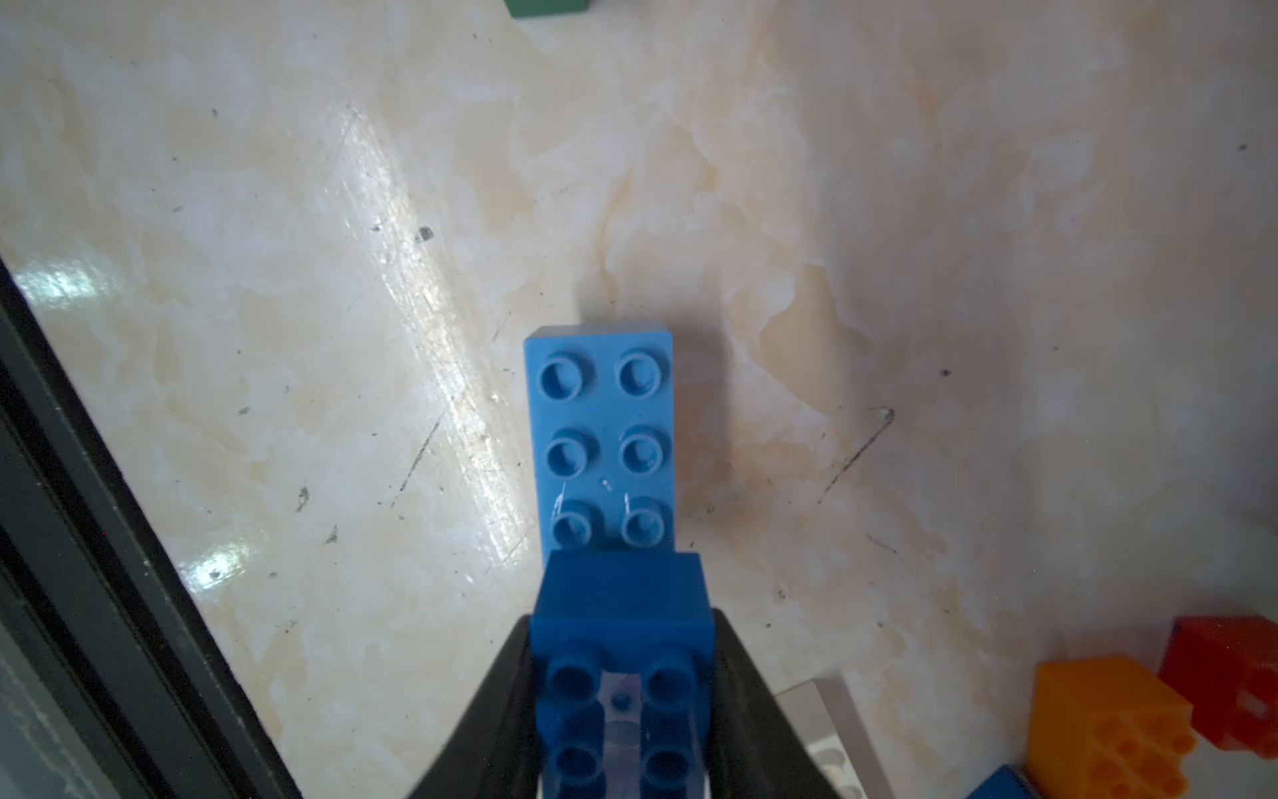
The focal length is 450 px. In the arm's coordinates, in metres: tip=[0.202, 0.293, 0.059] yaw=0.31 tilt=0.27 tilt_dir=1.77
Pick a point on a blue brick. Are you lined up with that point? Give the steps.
Blue brick: at (601, 392)
Spot straight below the gripper: (628, 643)
Error right in the picture ~ -0.005 m
Error up in the picture ~ 0.049 m
Picture right, in the arm's axes = (cos(yaw), sin(yaw)) = (cos(0.31), sin(0.31)) = (0.952, 0.305)
Picture up, in the arm's axes = (-sin(yaw), cos(yaw)) = (-0.305, 0.952)
Move = error right * picture right + error up * picture up = -0.005 * (0.952, 0.305) + 0.049 * (-0.305, 0.952) = (-0.020, 0.045) m
Target = tip + move = (0.202, 0.293) + (-0.020, 0.045) = (0.182, 0.338) m
Length of the move = sqrt((-0.020)**2 + 0.045**2) = 0.049 m
Lined up (within 0.02 m)? 0.049 >= 0.02, so no
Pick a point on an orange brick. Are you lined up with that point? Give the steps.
Orange brick: at (1111, 739)
Spot straight below the gripper: (628, 643)
Error right in the picture ~ 0.158 m
Error up in the picture ~ -0.062 m
Picture right, in the arm's axes = (cos(yaw), sin(yaw)) = (cos(0.31), sin(0.31)) = (0.952, 0.305)
Picture up, in the arm's axes = (-sin(yaw), cos(yaw)) = (-0.305, 0.952)
Move = error right * picture right + error up * picture up = 0.158 * (0.952, 0.305) + (-0.062) * (-0.305, 0.952) = (0.169, -0.011) m
Target = tip + move = (0.202, 0.293) + (0.169, -0.011) = (0.371, 0.282) m
Length of the move = sqrt(0.169**2 + (-0.011)**2) = 0.169 m
Lined up (within 0.02 m)? 0.169 >= 0.02, so no
